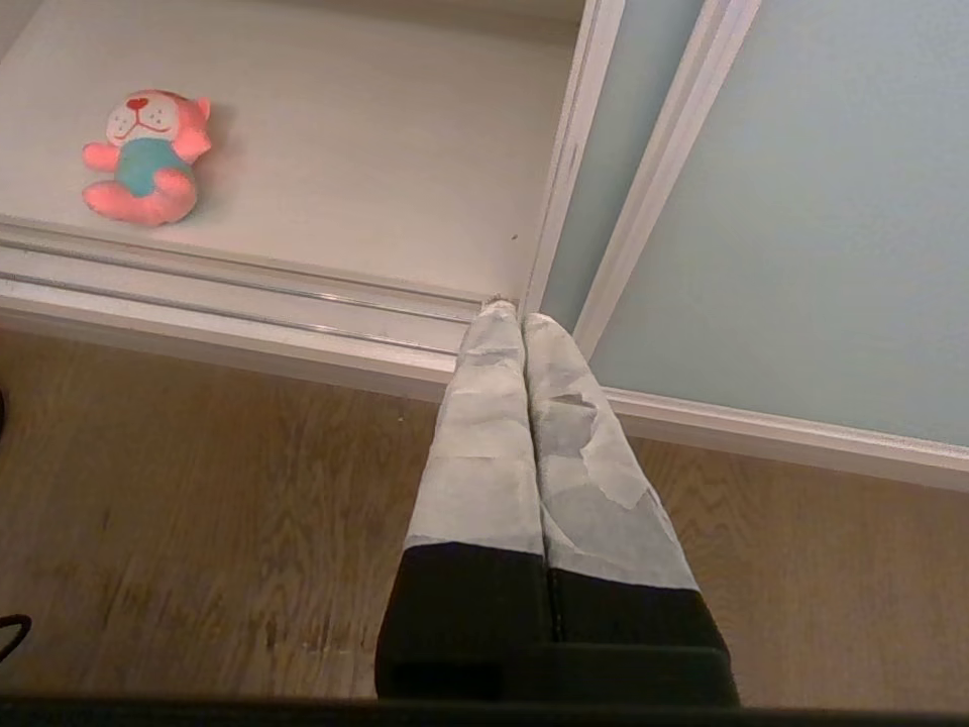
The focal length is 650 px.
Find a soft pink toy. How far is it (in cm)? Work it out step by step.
Location: (158, 142)
Edges: (85, 146), (190, 164)
Size in the image = sqrt((190 - 85)^2 + (164 - 146)^2) = 107 px
Actual size: about 11.7 cm
Depth = focal length * actual size / size in the image = 650 * 11.7 / 107 = 71.1 cm
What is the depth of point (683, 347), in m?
0.575
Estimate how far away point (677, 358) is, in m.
0.591
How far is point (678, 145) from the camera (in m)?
0.377
